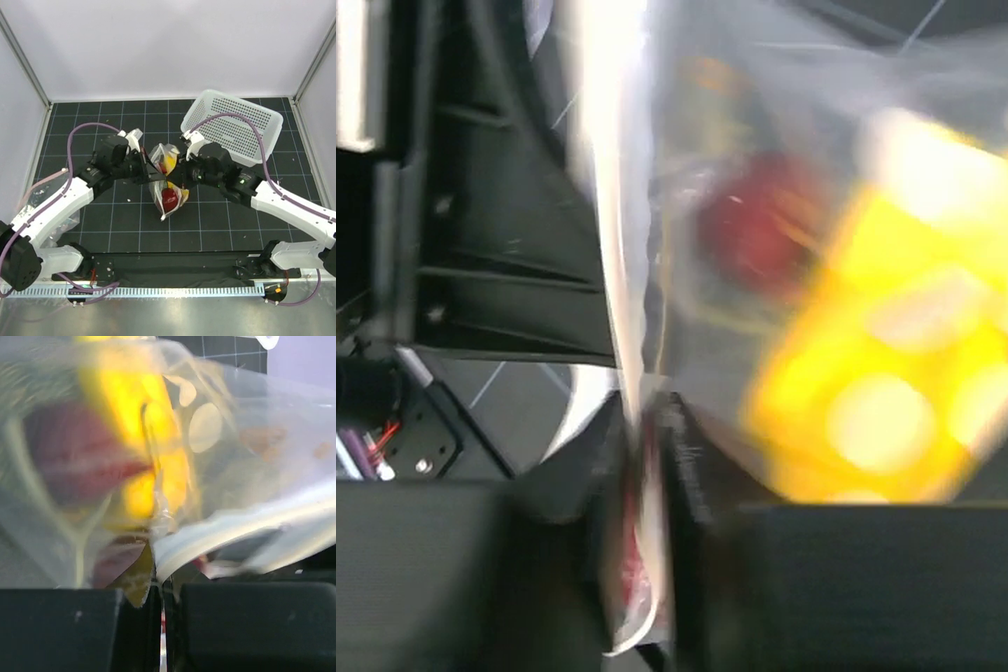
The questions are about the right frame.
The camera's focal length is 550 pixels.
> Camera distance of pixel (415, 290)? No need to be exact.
13 centimetres
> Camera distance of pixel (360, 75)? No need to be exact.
10 centimetres
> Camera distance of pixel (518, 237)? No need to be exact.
14 centimetres
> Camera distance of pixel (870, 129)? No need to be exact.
35 centimetres
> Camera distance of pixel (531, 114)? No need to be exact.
13 centimetres
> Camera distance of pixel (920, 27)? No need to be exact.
34 centimetres
